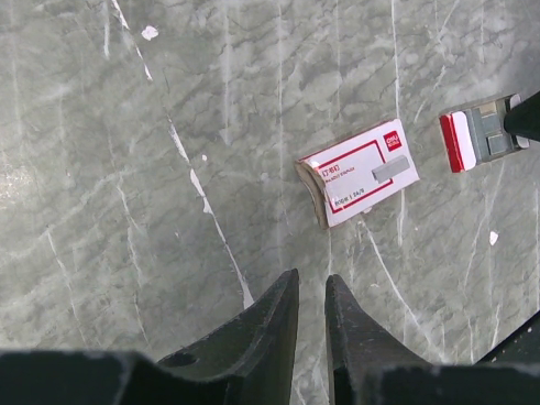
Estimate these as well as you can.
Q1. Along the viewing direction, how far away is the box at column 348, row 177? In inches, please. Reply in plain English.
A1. The distance between the lens and the box at column 348, row 177 is 9.2 in.

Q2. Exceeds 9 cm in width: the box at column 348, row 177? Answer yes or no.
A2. no

